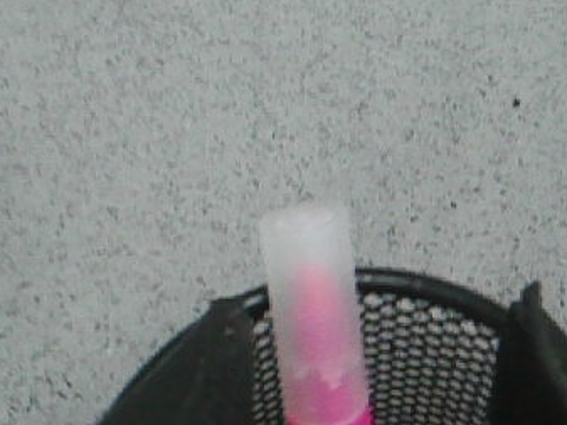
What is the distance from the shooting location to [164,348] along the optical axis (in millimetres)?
209

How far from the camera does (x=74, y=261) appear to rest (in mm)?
280

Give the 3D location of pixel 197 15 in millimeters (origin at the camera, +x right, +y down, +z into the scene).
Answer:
(-37, -84, 356)

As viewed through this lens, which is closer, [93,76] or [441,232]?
[441,232]

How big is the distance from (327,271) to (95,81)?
21.4 centimetres

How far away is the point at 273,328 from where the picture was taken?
0.498 ft

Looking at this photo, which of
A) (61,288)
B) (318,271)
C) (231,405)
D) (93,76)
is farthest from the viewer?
(93,76)

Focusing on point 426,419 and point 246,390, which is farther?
point 426,419

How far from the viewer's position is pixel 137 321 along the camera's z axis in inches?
10.44

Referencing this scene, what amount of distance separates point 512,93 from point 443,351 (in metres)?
0.187

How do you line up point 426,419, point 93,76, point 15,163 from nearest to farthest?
point 426,419 → point 15,163 → point 93,76

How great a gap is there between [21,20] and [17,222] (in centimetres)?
10.8

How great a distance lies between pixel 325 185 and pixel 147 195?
6.2cm

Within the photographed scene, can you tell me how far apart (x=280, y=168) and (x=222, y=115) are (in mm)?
36

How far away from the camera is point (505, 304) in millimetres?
262

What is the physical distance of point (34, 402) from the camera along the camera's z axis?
25.2 cm

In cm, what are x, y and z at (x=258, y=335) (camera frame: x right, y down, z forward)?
(-0.4, 2.2, 15.6)

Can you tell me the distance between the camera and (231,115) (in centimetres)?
31.8

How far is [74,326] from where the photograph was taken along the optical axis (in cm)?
26.5

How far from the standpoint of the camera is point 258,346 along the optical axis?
0.514 feet

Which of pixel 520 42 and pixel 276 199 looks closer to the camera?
pixel 276 199

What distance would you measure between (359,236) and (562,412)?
7.72 inches

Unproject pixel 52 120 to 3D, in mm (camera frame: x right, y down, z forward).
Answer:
(-85, -35, 320)
